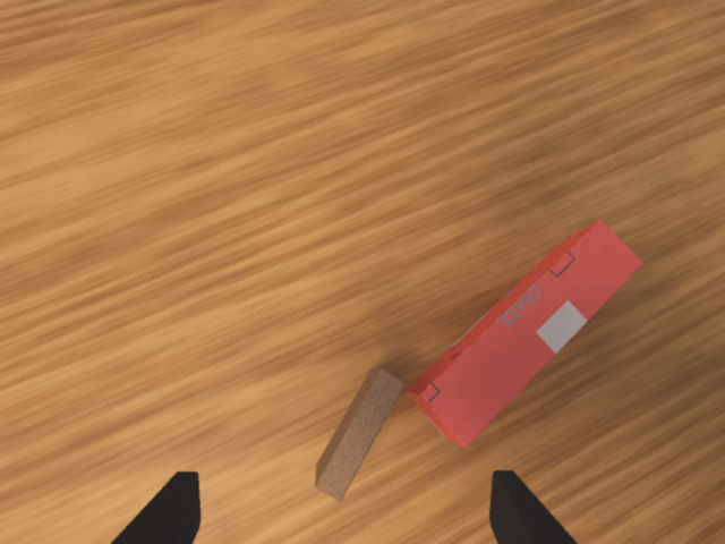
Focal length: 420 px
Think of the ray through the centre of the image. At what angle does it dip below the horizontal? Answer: 76 deg
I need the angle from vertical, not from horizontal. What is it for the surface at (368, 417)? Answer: 90 deg
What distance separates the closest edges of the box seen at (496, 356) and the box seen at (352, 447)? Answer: 0.9 cm
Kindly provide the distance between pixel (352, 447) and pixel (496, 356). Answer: 7.8 cm
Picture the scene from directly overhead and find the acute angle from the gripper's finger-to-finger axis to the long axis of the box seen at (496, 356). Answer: 42 deg
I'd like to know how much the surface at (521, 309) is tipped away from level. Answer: 0 deg
